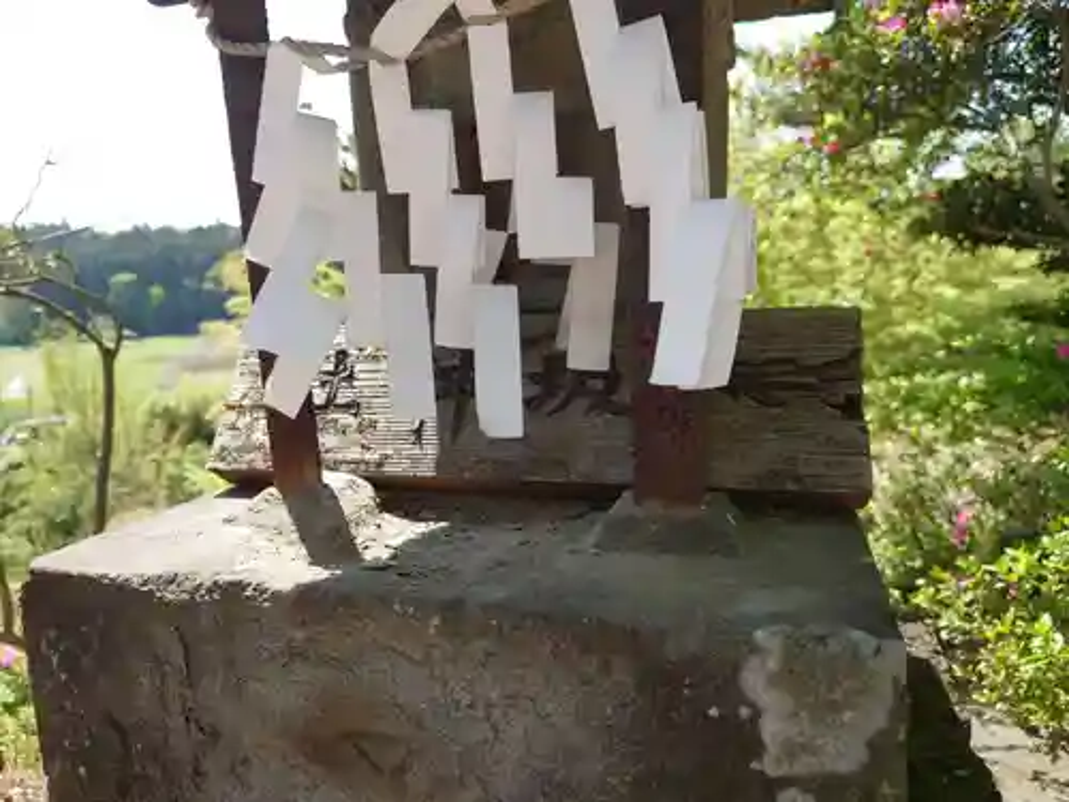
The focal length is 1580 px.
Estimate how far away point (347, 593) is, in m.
1.234
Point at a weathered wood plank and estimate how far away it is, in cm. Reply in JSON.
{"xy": [595, 430], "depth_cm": 138.3}
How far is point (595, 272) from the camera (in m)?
1.343
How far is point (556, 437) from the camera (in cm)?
139.1
